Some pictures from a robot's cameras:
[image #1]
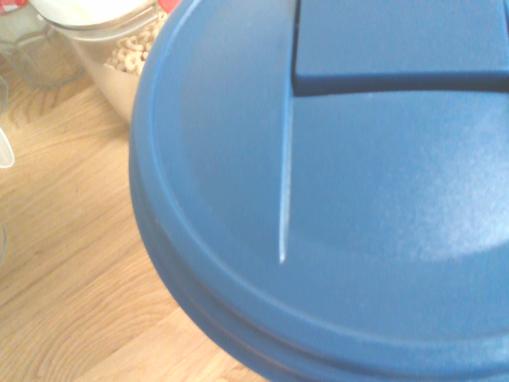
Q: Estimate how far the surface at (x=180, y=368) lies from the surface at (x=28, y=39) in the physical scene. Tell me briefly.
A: It's about 25.2 cm.
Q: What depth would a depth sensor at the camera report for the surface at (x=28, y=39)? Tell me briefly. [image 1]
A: Its depth is about 34.9 cm.
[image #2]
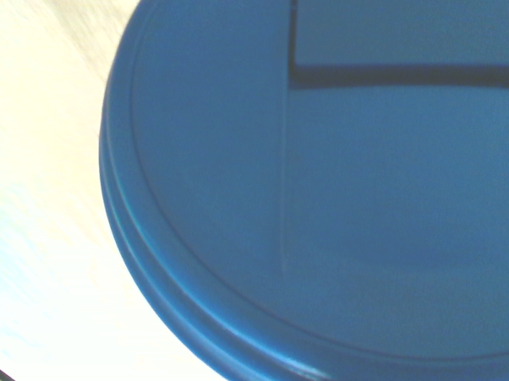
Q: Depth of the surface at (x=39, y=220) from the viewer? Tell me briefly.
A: The depth is 38.8 cm.
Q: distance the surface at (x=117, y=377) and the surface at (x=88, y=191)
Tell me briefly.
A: Somewhere around 23.4 cm.
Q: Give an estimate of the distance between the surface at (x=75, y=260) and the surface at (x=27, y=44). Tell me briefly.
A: I'd say 18.0 cm.
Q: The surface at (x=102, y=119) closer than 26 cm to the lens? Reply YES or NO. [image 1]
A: NO
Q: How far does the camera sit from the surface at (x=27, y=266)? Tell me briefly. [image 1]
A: Roughly 33.0 cm from the viewpoint.
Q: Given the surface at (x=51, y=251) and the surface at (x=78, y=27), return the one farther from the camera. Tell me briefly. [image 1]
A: The surface at (x=51, y=251) is farther.
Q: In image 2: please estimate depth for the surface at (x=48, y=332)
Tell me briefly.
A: It's 45.9 cm away.
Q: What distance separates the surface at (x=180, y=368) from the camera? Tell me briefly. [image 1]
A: Close to 29.0 cm.
